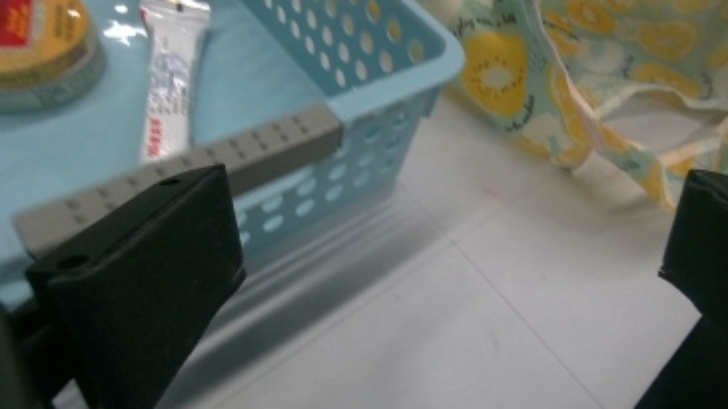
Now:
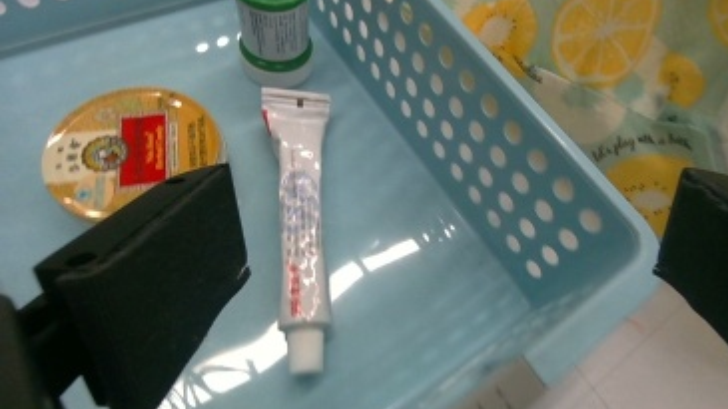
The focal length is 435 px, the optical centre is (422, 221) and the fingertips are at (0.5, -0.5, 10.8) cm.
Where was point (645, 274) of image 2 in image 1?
[446, 66]
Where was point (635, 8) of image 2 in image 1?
out of view
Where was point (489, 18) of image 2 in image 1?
out of view
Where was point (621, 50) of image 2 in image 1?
out of view
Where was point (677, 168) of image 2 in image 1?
[509, 41]
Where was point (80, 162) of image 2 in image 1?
out of view
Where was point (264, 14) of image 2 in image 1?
out of view
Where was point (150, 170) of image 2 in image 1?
[11, 36]
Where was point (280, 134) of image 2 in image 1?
[155, 27]
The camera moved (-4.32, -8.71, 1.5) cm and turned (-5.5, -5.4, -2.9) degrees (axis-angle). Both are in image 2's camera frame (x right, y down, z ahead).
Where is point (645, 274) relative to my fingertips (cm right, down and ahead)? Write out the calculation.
Match in image 1: (446, 66)
Lens distortion: small
Without the rotation = (446, 66) rotated by (5.5, 5.4, 2.9) degrees = (499, 18)
Shift in y = 18 - 274 = -256 px
Pixels from centre = 18 - 221 = -203 px
Depth = (focal length · move down - pixels from centre · move ahead) / shift = (435 · (-8.71) - (-203) · 1.5) / (-256) = (-3788.85 - (-304.5)) / (-256) = -3484.35 / (-256) = 13.6 cm
Right of the camera = (x - centre x) · depth / focal length = (645 - 422) · 13.6 / 435 = 7.0 cm
Down from the camera = (y - centre y) · depth / focal length = (274 - 221) · 13.6 / 435 = 1.7 cm
From the fingertips = (right, down, depth) - fingertips = (7.0, 1.7, 13.6) - (0.5, -0.5, 10.8) = (6.5, 2.2, 2.8) cm
Between the fingers? no
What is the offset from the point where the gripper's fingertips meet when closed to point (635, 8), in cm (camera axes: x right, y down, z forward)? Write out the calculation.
Match in image 1: out of view, so can't triangulate
Depth by eye ≈ 18.9 cm
Right of the camera ≈ 9.3 cm
Down from the camera ≈ -9.4 cm
From the fingertips = (right, down, depth) - fingertips = (9.3, -9.4, 18.9) - (0.5, -0.5, 10.8) = (8.8, -8.9, 8.1) cm
Between the fingers? no
